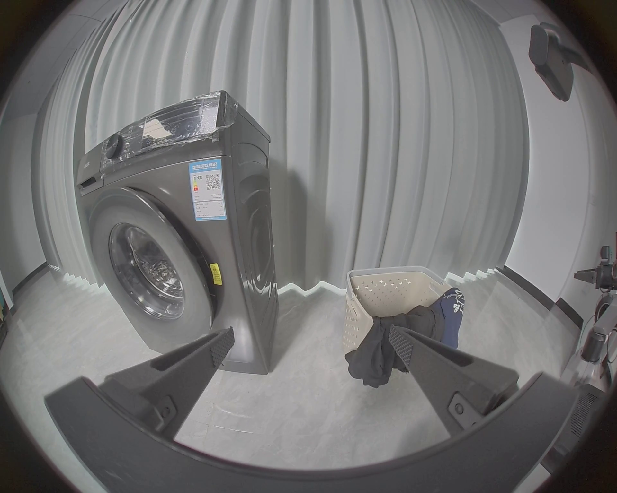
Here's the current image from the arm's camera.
Which is the more distant of the point at (x=247, y=153) and the point at (x=353, y=382)? the point at (x=353, y=382)
From the camera, how far is the point at (x=284, y=137)? 715 mm
Which is closer to where the photo was taken from, the point at (x=173, y=267) or the point at (x=347, y=229)? the point at (x=173, y=267)
Guess how far the point at (x=422, y=113) is from the lens. 627 mm
what's the real distance the point at (x=247, y=153) to the point at (x=392, y=273) 645 mm
Let me know the depth of the point at (x=392, y=273). 626 mm
